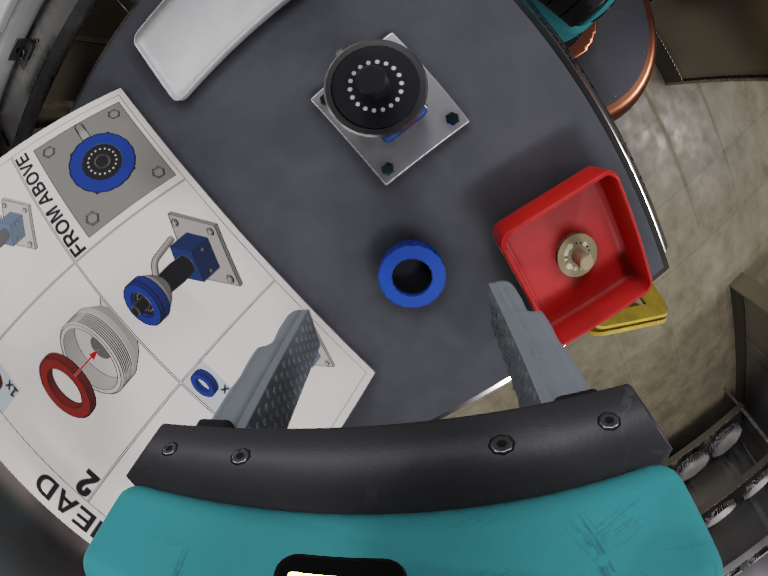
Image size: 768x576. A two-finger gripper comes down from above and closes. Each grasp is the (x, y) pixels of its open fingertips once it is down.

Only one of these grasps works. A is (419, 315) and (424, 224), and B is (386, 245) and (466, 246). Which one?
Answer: A

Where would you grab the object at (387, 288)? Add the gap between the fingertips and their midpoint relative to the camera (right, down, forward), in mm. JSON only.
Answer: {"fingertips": [[368, 271], [455, 271]], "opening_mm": 80, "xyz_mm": [25, -15, 315]}

